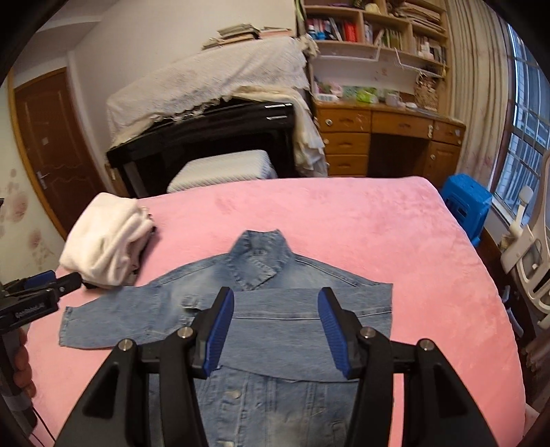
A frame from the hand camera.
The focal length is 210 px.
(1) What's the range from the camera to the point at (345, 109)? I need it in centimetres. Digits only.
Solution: 103.0
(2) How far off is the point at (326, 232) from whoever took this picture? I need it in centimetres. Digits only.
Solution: 53.7
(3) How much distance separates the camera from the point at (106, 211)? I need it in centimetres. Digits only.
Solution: 51.1
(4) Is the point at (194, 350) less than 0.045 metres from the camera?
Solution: no
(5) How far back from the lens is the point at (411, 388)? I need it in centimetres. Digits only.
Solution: 5.2
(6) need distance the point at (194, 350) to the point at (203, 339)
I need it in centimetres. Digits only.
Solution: 0.6
